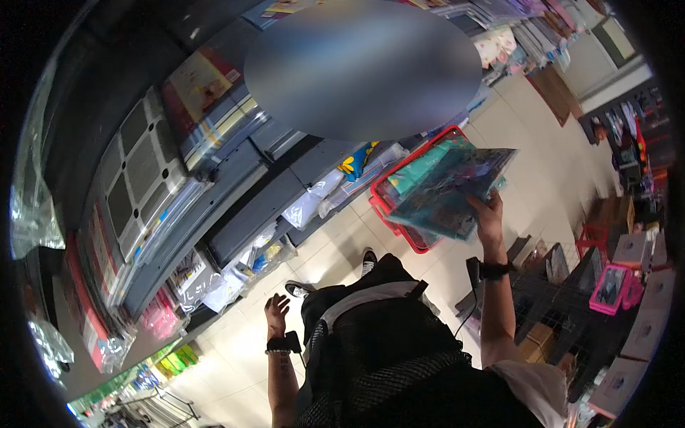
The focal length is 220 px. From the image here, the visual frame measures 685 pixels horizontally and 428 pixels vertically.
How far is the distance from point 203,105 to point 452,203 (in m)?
0.562

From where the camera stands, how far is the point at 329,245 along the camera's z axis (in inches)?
58.49

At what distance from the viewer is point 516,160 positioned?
4.615ft

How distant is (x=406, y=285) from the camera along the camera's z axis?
20.92 inches

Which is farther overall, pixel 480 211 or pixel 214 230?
pixel 214 230

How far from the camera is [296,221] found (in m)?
0.935

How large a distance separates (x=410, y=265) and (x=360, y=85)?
1.246 m

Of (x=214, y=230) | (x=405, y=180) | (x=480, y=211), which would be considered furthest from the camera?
(x=405, y=180)

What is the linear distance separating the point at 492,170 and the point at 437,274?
1.134 meters

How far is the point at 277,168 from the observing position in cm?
64.4

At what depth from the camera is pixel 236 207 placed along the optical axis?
2.137 feet

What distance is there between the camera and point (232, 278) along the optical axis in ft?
3.213

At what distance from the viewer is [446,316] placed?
1205mm

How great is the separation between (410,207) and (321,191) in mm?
437

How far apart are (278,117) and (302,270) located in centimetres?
128.9

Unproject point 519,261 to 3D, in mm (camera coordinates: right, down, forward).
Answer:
(1217, 323, 1123)

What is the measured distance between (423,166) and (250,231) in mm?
639

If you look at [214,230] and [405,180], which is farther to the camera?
[405,180]

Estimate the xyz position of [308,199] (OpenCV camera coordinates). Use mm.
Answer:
(-145, -61, 924)

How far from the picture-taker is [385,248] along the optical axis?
1.429 metres

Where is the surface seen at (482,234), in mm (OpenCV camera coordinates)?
(303, 45, 408)

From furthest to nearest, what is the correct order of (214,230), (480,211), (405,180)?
(405,180), (214,230), (480,211)
